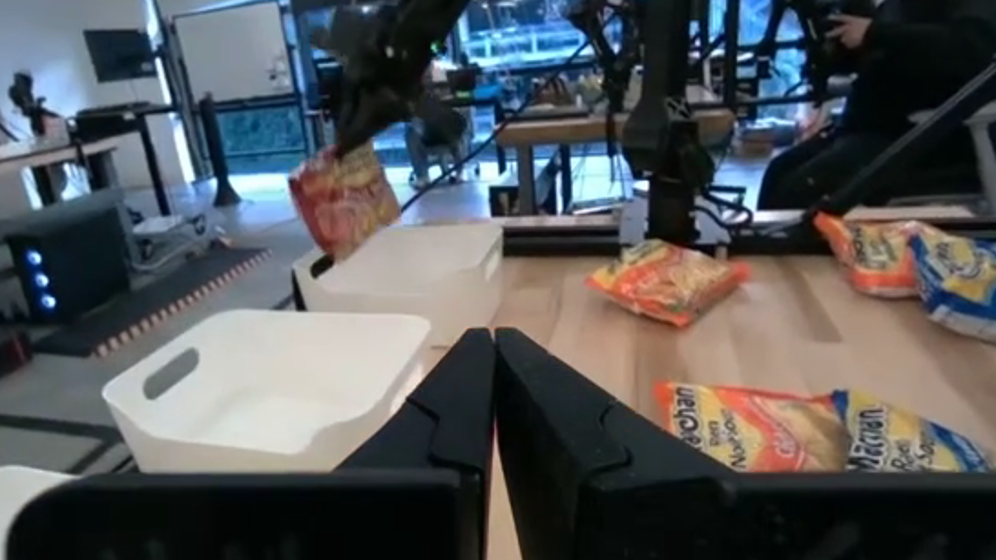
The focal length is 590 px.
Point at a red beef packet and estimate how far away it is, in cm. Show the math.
Pixel: (340, 188)
Endpoints: (320, 153), (367, 235)
Size in the image = sqrt((367 - 320)^2 + (235 - 153)^2) = 95 px
Physical size ≈ 9.5 cm
Depth = focal length * physical size / size in the image = 590 * 9.5 / 95 = 59.0 cm
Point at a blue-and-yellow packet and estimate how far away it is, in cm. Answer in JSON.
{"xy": [964, 265], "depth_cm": 50.7}
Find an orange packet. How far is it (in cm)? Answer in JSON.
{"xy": [871, 245], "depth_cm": 60.7}
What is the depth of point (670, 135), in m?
0.68
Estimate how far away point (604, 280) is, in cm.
60.8
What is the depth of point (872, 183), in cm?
66.1
